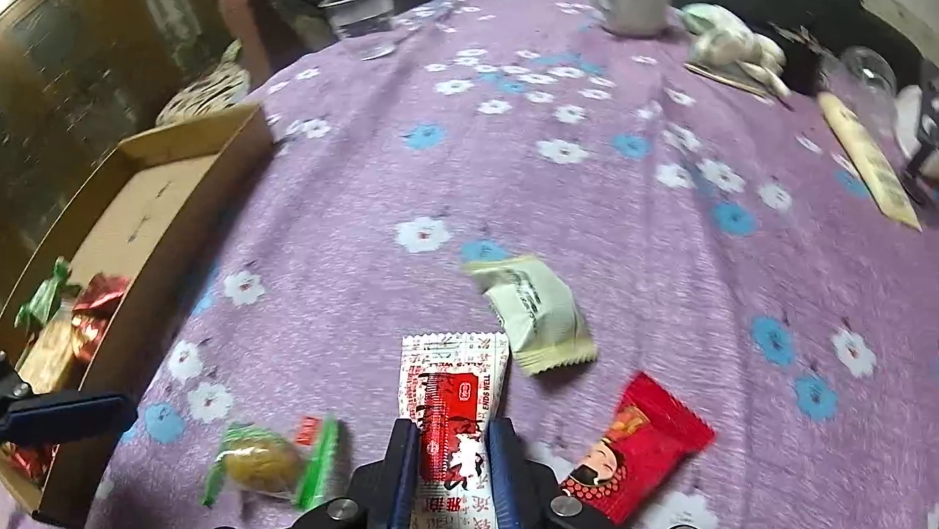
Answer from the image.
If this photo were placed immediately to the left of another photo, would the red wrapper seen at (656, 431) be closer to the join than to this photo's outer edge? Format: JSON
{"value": "yes"}
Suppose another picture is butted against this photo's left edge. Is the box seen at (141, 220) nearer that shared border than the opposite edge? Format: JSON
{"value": "yes"}
